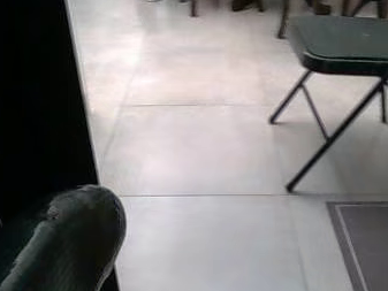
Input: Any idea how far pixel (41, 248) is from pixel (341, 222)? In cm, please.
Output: 121.7 cm.
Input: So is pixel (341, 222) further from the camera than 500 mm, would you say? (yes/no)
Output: Yes.
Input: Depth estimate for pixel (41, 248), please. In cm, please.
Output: 7.2 cm.
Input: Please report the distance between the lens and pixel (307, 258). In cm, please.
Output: 111.1 cm.
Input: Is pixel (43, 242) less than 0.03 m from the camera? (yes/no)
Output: No.
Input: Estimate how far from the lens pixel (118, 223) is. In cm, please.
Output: 10.8 cm.
